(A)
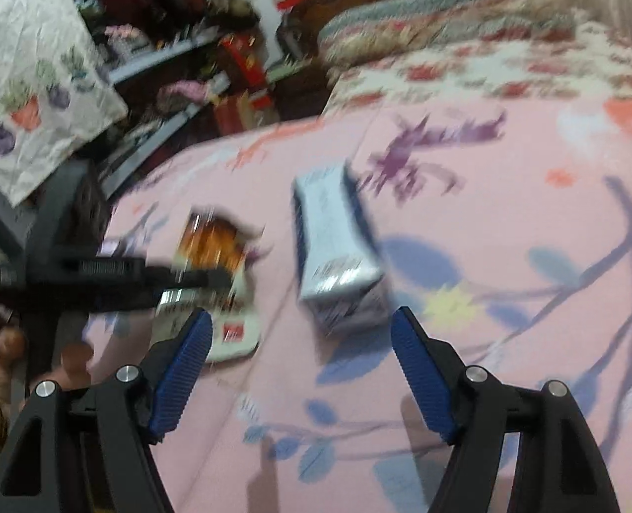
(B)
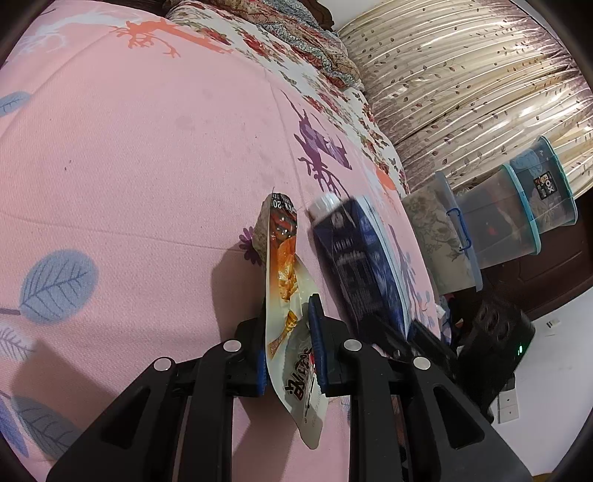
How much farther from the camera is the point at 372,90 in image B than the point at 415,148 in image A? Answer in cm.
110.8 cm.
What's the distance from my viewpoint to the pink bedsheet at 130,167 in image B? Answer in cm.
9.7 cm.
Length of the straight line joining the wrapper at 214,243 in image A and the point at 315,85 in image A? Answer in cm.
185.5 cm.
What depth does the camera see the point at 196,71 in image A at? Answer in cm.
170.7 cm.
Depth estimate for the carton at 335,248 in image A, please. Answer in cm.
16.8 cm.
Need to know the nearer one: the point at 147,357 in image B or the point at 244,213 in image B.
The point at 147,357 in image B.
